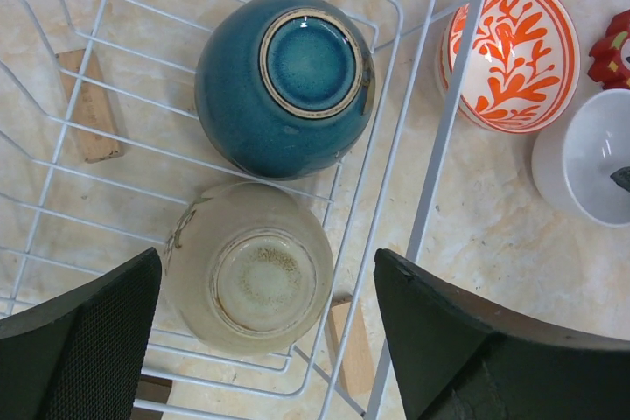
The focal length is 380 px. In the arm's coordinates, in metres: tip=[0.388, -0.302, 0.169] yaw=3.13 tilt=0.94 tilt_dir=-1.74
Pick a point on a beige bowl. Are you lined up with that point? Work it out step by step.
Beige bowl: at (249, 262)
Going straight down, the gripper lands at: (246, 251)
Offset right in the image ≈ 0.002 m
Offset up in the image ≈ -0.006 m
Image right, in the arm's axes = (cos(yaw), sin(yaw)) = (cos(3.13), sin(3.13)) = (-1.000, 0.012)
Image up, in the arm's axes = (-sin(yaw), cos(yaw)) = (-0.012, -1.000)
Move = offset right * image right + offset up * image up = 0.002 * (-1.000, 0.012) + (-0.006) * (-0.012, -1.000) = (-0.002, 0.006) m
Goal = tip + move = (0.388, -0.302) + (-0.002, 0.006) = (0.386, -0.296) m
Length of the move = sqrt((-0.002)^2 + 0.006^2) = 0.006 m
Lined up (within 0.02 m)? 0.006 < 0.02, so yes
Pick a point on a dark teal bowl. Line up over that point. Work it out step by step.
Dark teal bowl: at (285, 78)
Going straight down, the gripper lands at: (246, 251)
Offset right in the image ≈ 0.020 m
Offset up in the image ≈ 0.094 m
Image right, in the arm's axes = (cos(yaw), sin(yaw)) = (cos(3.13), sin(3.13)) = (-1.000, 0.012)
Image up, in the arm's axes = (-sin(yaw), cos(yaw)) = (-0.012, -1.000)
Move = offset right * image right + offset up * image up = 0.020 * (-1.000, 0.012) + 0.094 * (-0.012, -1.000) = (-0.021, -0.094) m
Goal = tip + move = (0.388, -0.302) + (-0.021, -0.094) = (0.367, -0.396) m
Length of the move = sqrt((-0.021)^2 + (-0.094)^2) = 0.096 m
Lined up before the move (within 0.02 m)? 0.096 >= 0.02, so no
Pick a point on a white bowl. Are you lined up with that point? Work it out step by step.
White bowl: at (582, 150)
Going straight down, the gripper lands at: (246, 251)
Offset right in the image ≈ 0.333 m
Offset up in the image ≈ 0.087 m
Image right, in the arm's axes = (cos(yaw), sin(yaw)) = (cos(3.13), sin(3.13)) = (-1.000, 0.012)
Image up, in the arm's axes = (-sin(yaw), cos(yaw)) = (-0.012, -1.000)
Move = offset right * image right + offset up * image up = 0.333 * (-1.000, 0.012) + 0.087 * (-0.012, -1.000) = (-0.334, -0.083) m
Goal = tip + move = (0.388, -0.302) + (-0.334, -0.083) = (0.054, -0.385) m
Length of the move = sqrt((-0.334)^2 + (-0.083)^2) = 0.344 m
Lined up (within 0.02 m)? 0.344 >= 0.02, so no
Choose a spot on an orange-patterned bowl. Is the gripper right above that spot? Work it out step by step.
Orange-patterned bowl: at (520, 83)
Going straight down, the gripper lands at: (246, 251)
Offset right in the image ≈ 0.240 m
Offset up in the image ≈ 0.135 m
Image right, in the arm's axes = (cos(yaw), sin(yaw)) = (cos(3.13), sin(3.13)) = (-1.000, 0.012)
Image up, in the arm's axes = (-sin(yaw), cos(yaw)) = (-0.012, -1.000)
Move = offset right * image right + offset up * image up = 0.240 * (-1.000, 0.012) + 0.135 * (-0.012, -1.000) = (-0.242, -0.132) m
Goal = tip + move = (0.388, -0.302) + (-0.242, -0.132) = (0.146, -0.434) m
Length of the move = sqrt((-0.242)^2 + (-0.132)^2) = 0.276 m
Lined up (within 0.02 m)? 0.276 >= 0.02, so no
